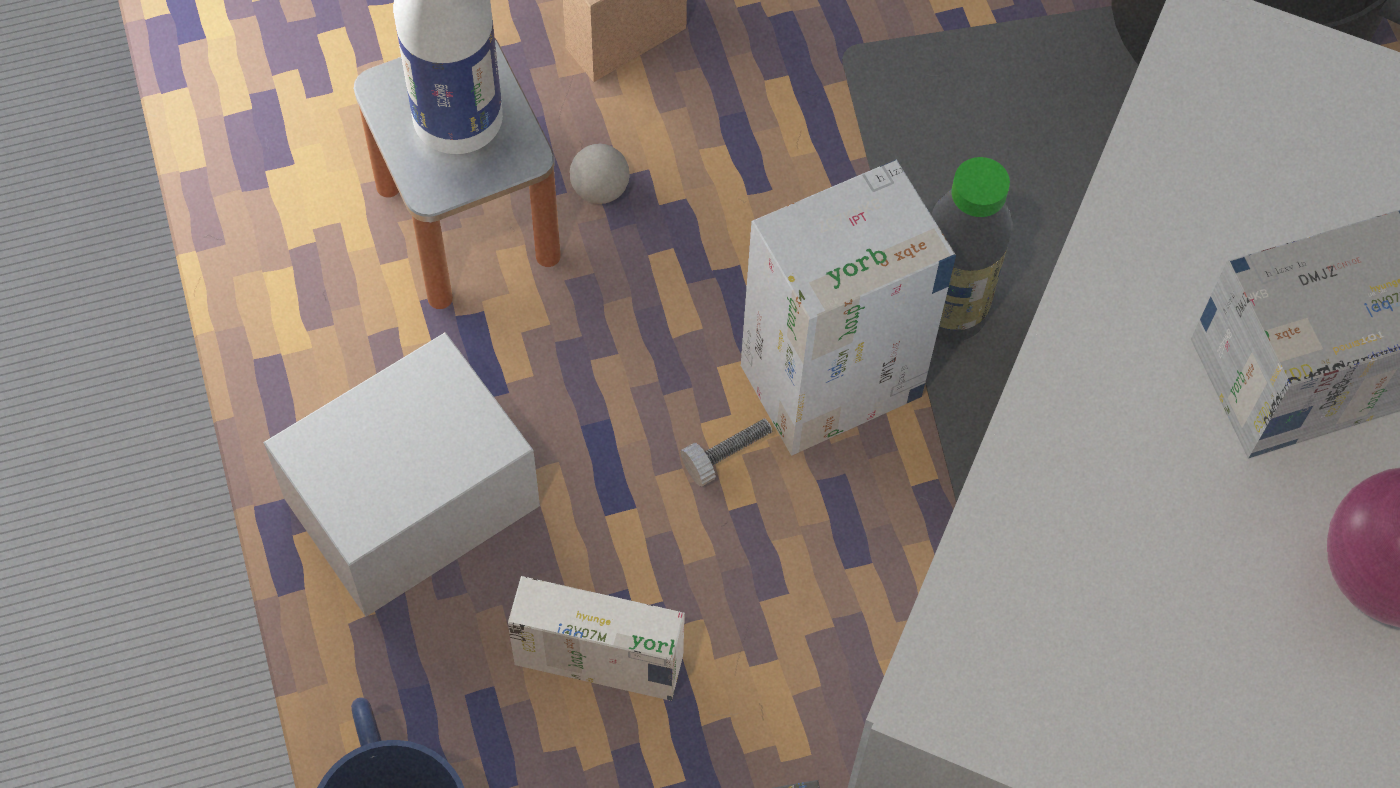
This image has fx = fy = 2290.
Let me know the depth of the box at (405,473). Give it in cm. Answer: Approximately 123 cm.
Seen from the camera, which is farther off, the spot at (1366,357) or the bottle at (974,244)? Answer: The bottle at (974,244).
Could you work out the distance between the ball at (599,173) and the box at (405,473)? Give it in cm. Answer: Approximately 24 cm.
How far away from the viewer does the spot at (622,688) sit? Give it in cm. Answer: Approximately 126 cm.
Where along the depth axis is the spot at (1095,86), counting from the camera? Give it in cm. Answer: Approximately 143 cm.
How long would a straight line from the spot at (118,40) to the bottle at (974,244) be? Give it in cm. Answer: Approximately 126 cm.
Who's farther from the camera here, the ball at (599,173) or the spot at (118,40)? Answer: The spot at (118,40).
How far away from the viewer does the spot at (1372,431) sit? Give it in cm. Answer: Approximately 104 cm.
